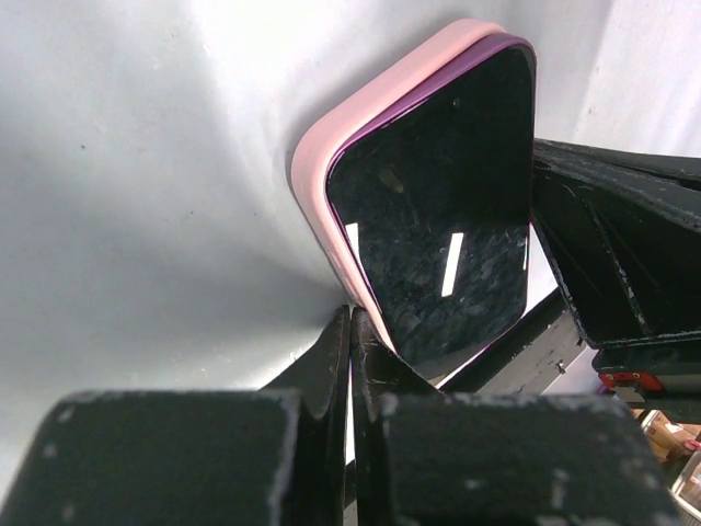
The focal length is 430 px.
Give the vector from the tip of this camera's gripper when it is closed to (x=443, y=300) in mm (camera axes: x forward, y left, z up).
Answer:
(2, -33, 5)

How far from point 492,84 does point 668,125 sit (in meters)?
0.26

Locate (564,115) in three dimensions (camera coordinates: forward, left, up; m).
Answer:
(0.188, -0.093, 0.067)

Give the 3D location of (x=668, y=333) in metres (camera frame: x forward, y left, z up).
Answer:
(0.133, -0.099, -0.021)

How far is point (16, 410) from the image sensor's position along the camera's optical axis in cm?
9.2

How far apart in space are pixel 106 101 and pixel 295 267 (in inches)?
2.54

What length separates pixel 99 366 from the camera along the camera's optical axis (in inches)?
3.93

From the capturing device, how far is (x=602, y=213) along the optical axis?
0.452 ft

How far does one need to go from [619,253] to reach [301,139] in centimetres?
11.0

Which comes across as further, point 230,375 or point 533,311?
point 533,311

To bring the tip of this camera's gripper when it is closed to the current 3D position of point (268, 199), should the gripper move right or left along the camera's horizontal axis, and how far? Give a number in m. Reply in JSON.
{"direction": "left", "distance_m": 0.020}

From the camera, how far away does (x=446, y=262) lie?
0.463 feet

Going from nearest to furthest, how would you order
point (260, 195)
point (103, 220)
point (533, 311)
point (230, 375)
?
point (103, 220), point (260, 195), point (230, 375), point (533, 311)

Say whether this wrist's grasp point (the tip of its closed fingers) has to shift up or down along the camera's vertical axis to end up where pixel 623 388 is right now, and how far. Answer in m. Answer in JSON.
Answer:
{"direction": "down", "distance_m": 0.025}

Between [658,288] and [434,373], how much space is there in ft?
0.28

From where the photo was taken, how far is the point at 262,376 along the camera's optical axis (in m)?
0.14

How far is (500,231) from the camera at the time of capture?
0.488 feet

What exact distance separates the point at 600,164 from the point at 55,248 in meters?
0.15

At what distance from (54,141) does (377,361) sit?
75 millimetres

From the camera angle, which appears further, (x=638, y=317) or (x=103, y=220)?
(x=638, y=317)

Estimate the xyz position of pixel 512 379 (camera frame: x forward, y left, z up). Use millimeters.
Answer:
(332, -123, -88)

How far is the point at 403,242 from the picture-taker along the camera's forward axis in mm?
125

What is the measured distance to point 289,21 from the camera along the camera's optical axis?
3.53 inches

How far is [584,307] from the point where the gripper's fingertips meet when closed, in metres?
0.09

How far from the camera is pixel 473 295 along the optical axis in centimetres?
16.1

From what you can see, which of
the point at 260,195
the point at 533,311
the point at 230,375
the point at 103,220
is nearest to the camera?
the point at 103,220

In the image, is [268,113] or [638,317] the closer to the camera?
[268,113]
